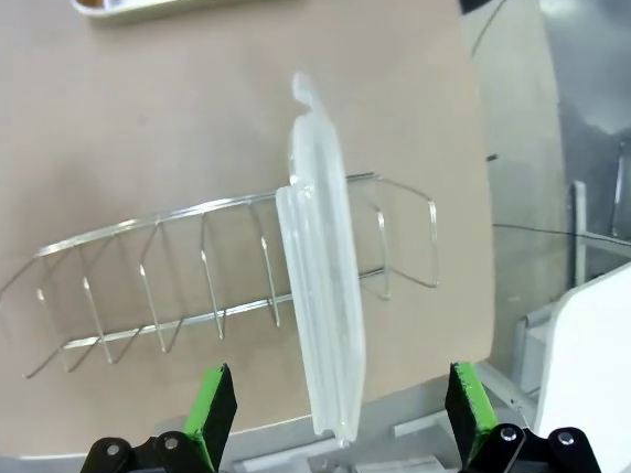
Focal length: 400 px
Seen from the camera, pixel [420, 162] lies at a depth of 34.9 cm.
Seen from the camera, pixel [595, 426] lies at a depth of 52.5 cm.
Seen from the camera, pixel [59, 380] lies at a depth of 30.6 cm.
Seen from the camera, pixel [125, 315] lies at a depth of 31.2 cm.
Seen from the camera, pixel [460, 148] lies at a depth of 35.7 cm.
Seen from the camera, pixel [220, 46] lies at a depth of 29.3 cm.
